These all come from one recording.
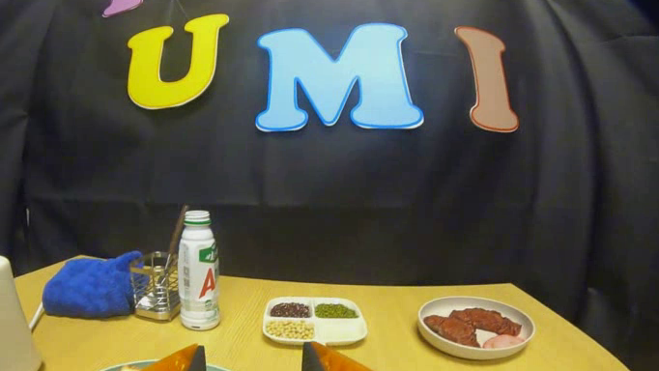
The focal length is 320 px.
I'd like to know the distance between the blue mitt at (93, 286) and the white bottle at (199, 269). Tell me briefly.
Straight line: 0.211 m.
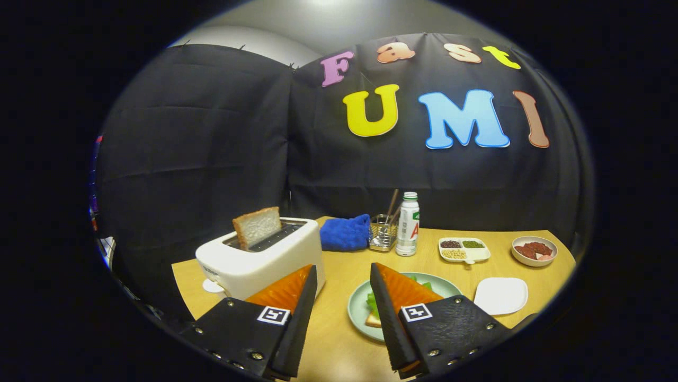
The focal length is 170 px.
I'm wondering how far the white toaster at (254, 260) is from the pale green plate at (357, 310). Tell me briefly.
About 0.197 m apart.
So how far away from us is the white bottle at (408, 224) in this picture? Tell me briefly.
About 0.448 m from the camera.
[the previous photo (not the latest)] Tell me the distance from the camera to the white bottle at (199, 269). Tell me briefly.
Close to 0.413 m.
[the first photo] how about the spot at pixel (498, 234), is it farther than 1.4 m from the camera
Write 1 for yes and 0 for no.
0
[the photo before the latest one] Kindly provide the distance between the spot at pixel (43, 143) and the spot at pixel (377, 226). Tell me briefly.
Somewhere around 1.079 m.
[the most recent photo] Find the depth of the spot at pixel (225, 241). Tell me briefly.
About 0.223 m from the camera.
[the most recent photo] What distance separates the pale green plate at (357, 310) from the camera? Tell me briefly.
Close to 0.236 m.
